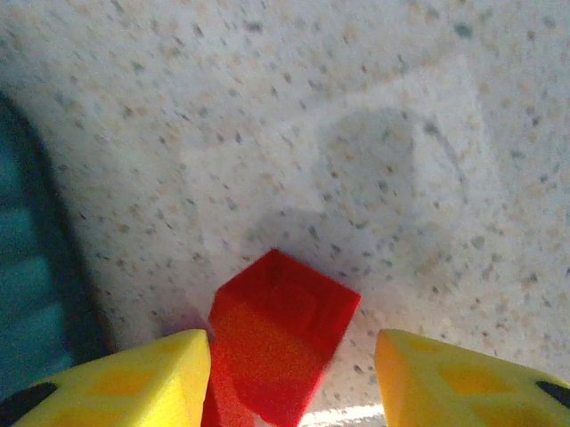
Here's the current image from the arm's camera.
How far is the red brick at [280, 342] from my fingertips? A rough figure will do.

1 cm

